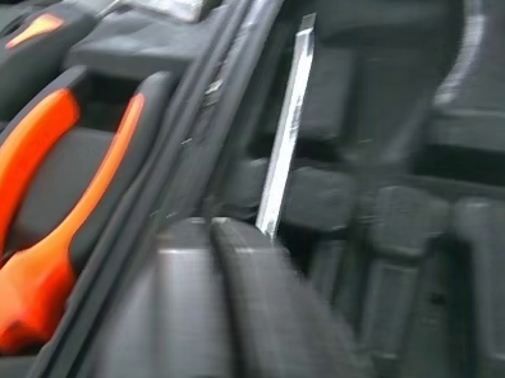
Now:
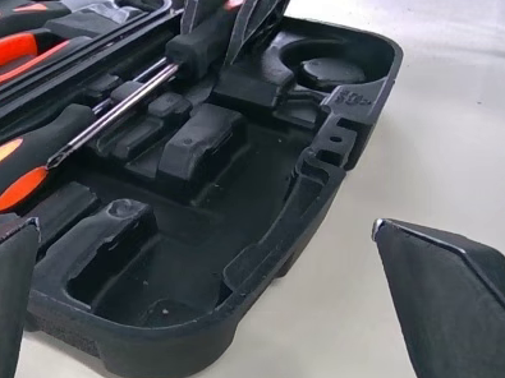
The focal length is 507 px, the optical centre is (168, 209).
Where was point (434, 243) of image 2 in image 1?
on the gripper
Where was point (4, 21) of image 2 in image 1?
[4, 71]
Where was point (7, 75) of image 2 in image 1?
[76, 219]
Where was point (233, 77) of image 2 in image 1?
[479, 116]
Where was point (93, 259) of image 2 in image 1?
out of view
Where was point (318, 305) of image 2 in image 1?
out of view
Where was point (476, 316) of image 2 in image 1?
on the gripper
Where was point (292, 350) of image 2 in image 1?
out of view
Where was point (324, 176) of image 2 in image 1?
out of view
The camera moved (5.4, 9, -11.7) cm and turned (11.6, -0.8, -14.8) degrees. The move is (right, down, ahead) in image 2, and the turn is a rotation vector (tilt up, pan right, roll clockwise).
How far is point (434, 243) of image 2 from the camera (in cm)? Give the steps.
Match in image 1: it moves with the camera, so can't triangulate
Depth ~ 8.4 cm
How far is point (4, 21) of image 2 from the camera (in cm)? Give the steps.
Match in image 1: (4, 71)
Lens distortion: small
Corrected for the turn = (4, 71) rotated by (-11.6, 0.8, 14.8) degrees = (44, 142)
Disparity in y = 142 - 21 = 121 px
Pixels from centre = 142 - 209 = -67 px
Depth = (focal length * move down - pixels from centre * move ahead) / disparity = (507 * 9 - (-67) * (-11.7)) / 121 = (4563 - 783.9) / 121 = 3779.1 / 121 = 31.2 cm
